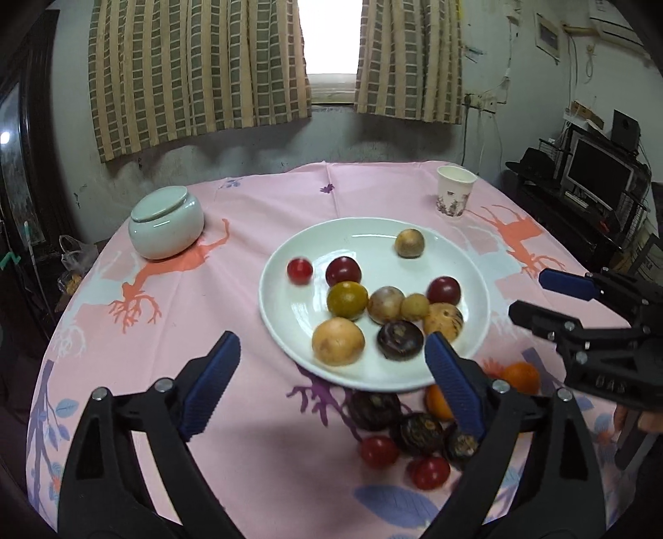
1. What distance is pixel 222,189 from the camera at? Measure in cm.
50.8 cm
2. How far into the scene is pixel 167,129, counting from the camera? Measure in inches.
29.2 in
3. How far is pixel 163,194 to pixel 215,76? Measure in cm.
62.7 cm
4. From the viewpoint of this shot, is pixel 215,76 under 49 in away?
yes
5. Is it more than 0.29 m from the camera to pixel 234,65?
yes
